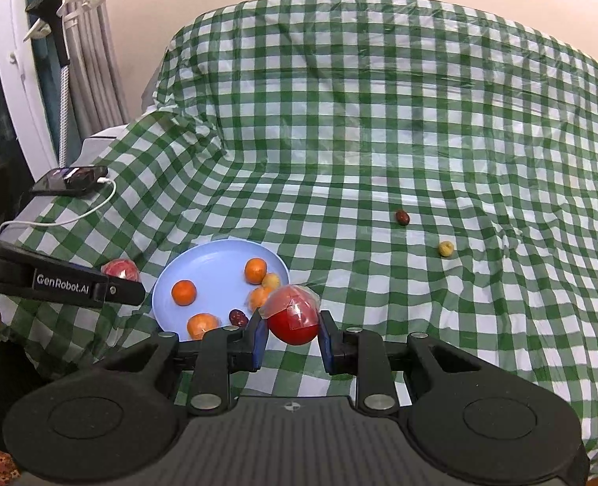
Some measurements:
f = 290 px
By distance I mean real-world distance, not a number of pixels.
Prompt: distance the point at column 96, row 264 and the point at column 361, row 131
Reply in plain English.
Response: The distance is about 59.7 cm.

Prompt: What distance is the point at column 58, row 199 from the camera at? Reply in plain English.
Response: I'd say 35.3 cm.

Prompt: How much farther than the point at column 424, row 372 is the point at column 49, row 194 from the camera? Reply in plain English.
Response: It's 29.0 cm farther away.

Prompt: Can you measure the point at column 269, row 233 to the point at column 49, row 194? Reply in plain English.
Response: Somewhere around 41.0 cm.

